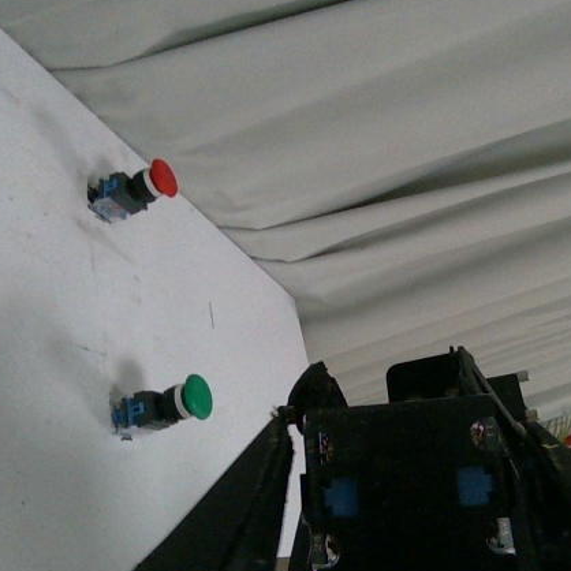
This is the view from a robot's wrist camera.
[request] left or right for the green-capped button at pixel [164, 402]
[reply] Left.
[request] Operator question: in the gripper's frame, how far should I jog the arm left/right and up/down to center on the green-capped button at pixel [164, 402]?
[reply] Left 15.8 centimetres, down 21.8 centimetres.
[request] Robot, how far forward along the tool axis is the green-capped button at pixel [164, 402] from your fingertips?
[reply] 26.1 centimetres.
